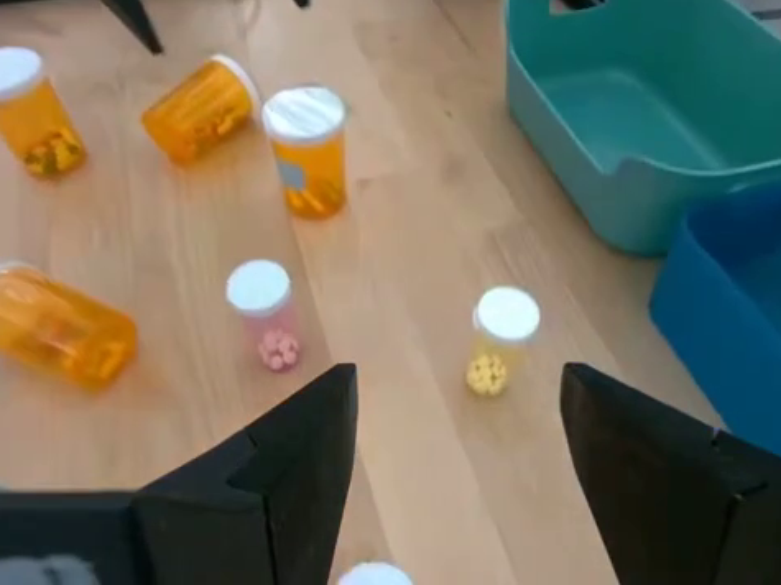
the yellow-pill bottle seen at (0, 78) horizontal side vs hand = left
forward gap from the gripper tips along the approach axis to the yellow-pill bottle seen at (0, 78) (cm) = 22.4
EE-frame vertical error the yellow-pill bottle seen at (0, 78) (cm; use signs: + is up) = 6.5
